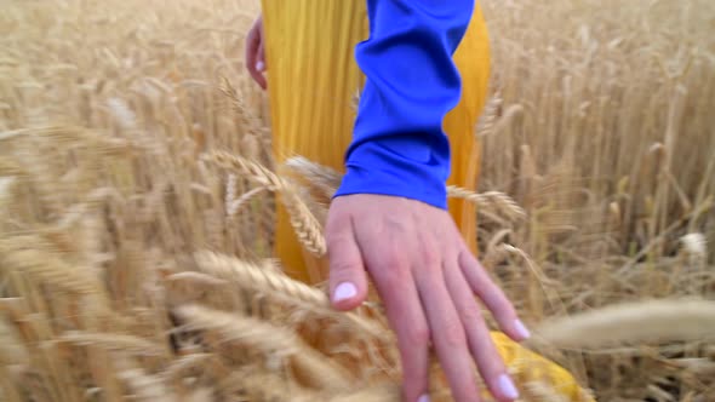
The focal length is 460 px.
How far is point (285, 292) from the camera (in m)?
0.292
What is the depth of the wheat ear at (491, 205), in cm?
48.2
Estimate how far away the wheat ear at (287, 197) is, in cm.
34.8
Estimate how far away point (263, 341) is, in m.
0.306
